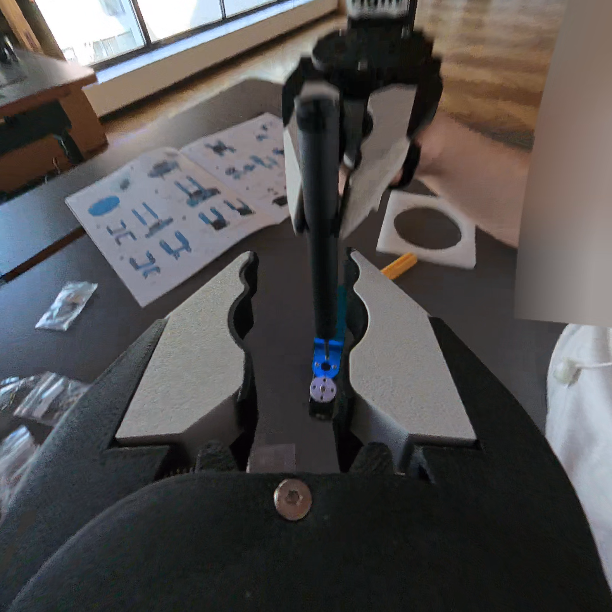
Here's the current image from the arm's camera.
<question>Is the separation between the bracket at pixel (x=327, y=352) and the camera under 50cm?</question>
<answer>yep</answer>
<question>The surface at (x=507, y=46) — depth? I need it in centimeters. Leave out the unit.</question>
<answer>367.3</answer>
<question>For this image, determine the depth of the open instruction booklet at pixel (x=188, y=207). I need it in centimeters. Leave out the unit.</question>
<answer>44.2</answer>
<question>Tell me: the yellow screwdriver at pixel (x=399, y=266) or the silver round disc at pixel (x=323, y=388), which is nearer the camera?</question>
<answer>silver round disc</answer>
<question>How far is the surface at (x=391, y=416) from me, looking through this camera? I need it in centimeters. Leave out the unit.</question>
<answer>6.9</answer>
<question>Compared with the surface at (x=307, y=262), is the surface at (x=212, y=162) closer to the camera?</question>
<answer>nope</answer>
